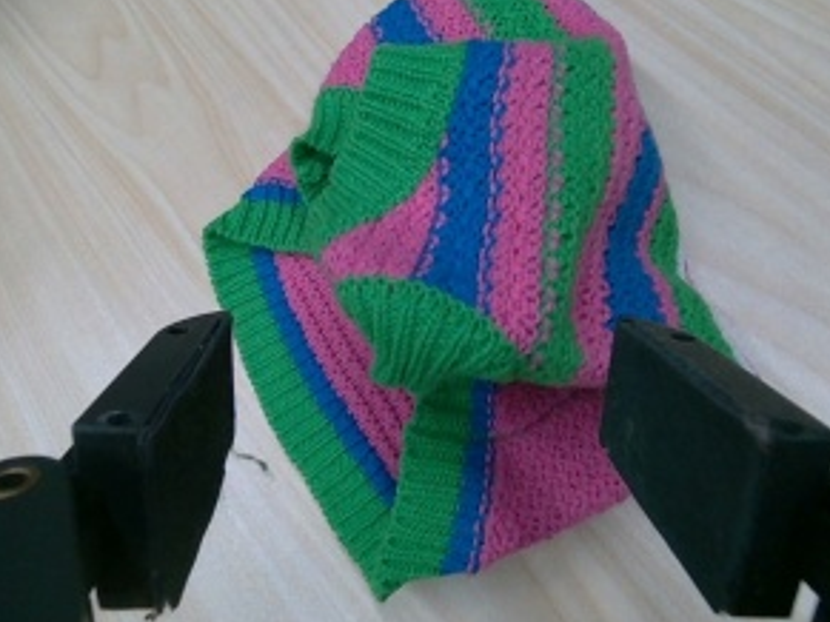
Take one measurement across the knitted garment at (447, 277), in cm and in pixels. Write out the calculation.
Physical span ≈ 13.9 cm
Opposite edges: (246, 358), (665, 191)
Apparent span = √((665 - 246)² + (358 - 191)²) = 451 px
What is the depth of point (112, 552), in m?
0.07
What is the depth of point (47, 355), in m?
0.23
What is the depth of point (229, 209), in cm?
23.4
